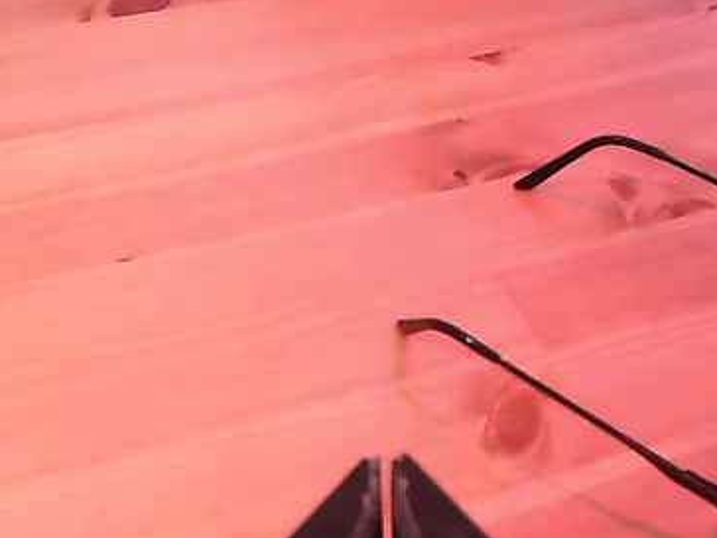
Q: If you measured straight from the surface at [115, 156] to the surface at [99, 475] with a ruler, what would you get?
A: 16.0 cm.
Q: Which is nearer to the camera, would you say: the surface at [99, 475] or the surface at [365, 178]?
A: The surface at [99, 475].
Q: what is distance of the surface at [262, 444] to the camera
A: 28.3 cm.
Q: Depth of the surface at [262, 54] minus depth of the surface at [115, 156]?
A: 6.0 cm.
